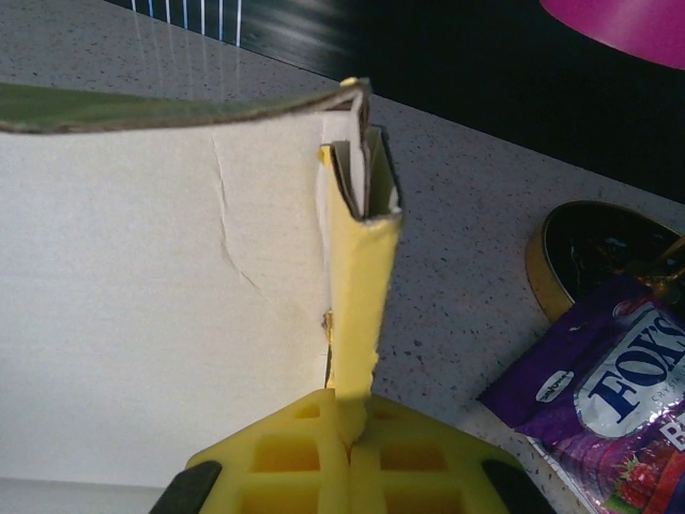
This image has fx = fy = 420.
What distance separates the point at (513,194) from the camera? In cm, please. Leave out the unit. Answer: 34.0
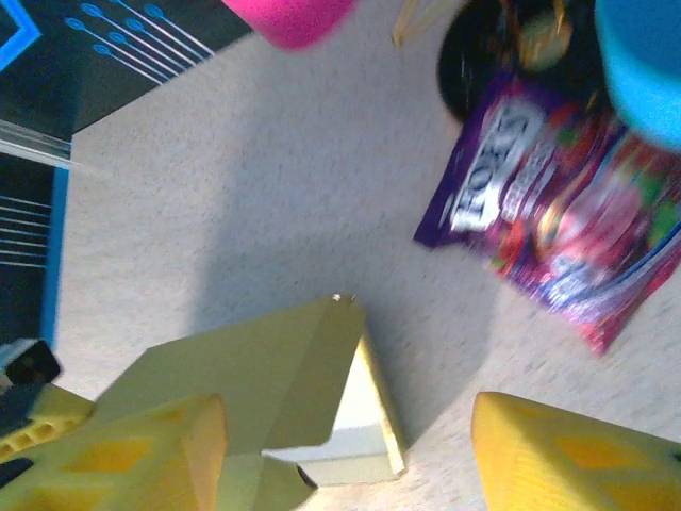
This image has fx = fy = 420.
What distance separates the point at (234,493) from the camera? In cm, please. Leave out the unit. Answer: 18.0
